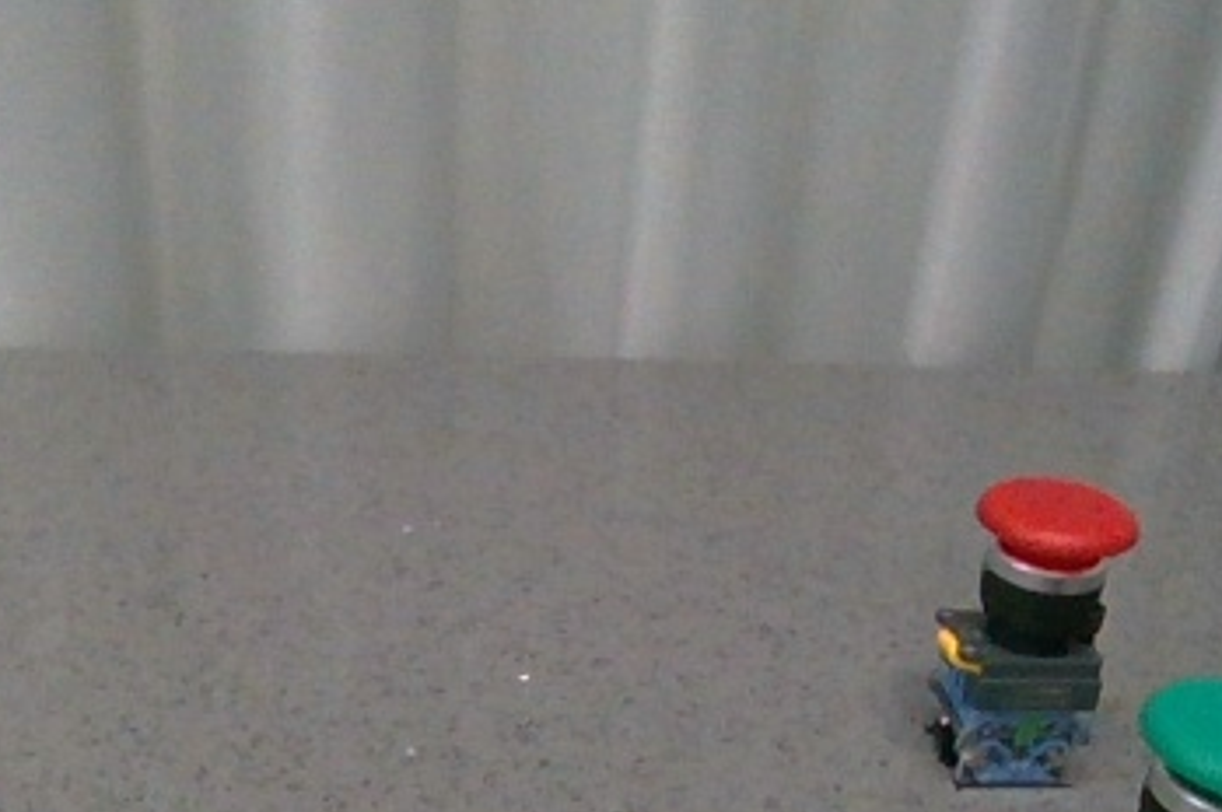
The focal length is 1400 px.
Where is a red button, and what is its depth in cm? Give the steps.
Location: (1052, 526)
Endpoints: (977, 511), (1135, 538)
Size in pixels = sqrt((1135 - 977)**2 + (538 - 511)**2) = 160 px
Real size ~ 3.7 cm
Distance from the camera = focal length * real size / size in pixels = 1400 * 3.7 / 160 = 32.4 cm
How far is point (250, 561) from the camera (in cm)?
48.5
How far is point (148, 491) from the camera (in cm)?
53.4
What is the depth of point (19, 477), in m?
0.546
